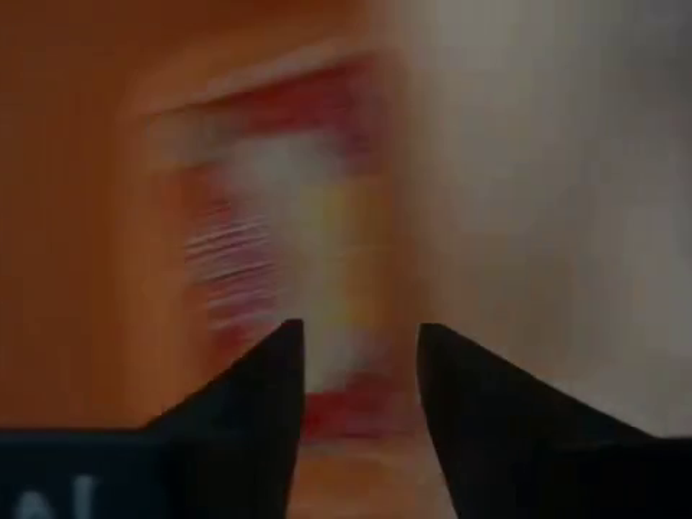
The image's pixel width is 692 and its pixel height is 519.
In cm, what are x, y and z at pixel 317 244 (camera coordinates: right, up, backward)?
(-1.3, 0.7, -21.6)

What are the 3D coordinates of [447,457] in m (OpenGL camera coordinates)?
(0.019, -0.037, -0.088)

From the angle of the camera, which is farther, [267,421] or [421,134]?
[421,134]

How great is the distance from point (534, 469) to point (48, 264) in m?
0.257

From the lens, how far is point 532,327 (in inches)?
8.32

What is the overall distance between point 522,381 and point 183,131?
0.203 metres

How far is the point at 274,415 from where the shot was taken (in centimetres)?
6.9

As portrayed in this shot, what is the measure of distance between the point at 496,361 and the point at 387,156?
0.154 metres

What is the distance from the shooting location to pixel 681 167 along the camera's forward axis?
0.197 m

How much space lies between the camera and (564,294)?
208 mm

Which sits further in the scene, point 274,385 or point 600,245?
point 600,245

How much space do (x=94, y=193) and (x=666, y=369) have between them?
0.279m

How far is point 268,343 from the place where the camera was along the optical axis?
9.0cm

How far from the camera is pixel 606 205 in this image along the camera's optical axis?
204 mm

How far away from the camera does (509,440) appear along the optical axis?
0.216 ft

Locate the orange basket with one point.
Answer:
(6, 216)

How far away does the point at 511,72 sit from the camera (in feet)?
0.708
